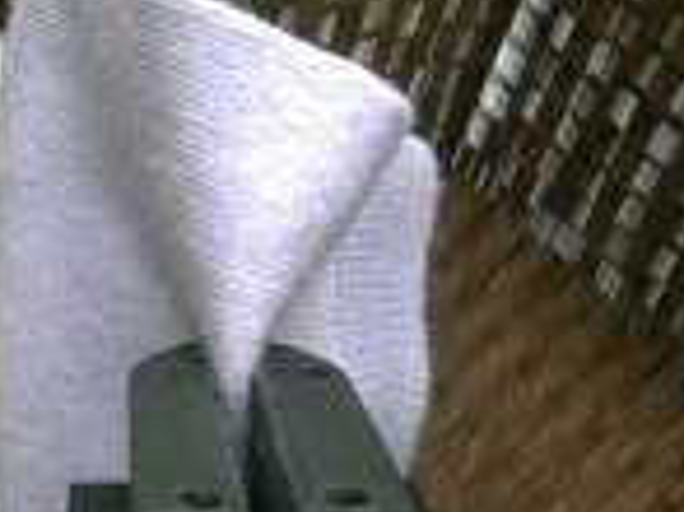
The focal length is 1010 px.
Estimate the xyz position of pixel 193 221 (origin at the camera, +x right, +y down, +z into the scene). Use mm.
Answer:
(-16, -4, 105)

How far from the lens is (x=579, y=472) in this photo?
10.02 inches

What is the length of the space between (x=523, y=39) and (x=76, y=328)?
196 millimetres

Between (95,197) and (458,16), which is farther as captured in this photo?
(458,16)

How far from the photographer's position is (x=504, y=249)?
0.988 ft

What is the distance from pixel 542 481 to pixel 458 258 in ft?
0.231

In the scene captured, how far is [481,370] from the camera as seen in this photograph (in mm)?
269

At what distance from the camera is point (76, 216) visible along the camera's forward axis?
0.118 m

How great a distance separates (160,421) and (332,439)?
16 mm

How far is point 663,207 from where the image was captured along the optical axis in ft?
0.899

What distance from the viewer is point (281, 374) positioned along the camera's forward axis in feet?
0.339

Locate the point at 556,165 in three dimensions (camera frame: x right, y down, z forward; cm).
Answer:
(5.5, -2.3, 29.6)

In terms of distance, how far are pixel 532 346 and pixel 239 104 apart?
7.52 inches

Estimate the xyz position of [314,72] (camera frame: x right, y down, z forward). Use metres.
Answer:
(-0.003, -0.018, 0.102)

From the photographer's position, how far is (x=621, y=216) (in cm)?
28.4

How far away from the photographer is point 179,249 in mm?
109

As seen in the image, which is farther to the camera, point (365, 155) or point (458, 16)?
point (458, 16)

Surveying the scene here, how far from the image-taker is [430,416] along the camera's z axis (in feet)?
0.835

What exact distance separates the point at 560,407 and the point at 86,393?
16.8 cm

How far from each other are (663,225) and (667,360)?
0.119 ft
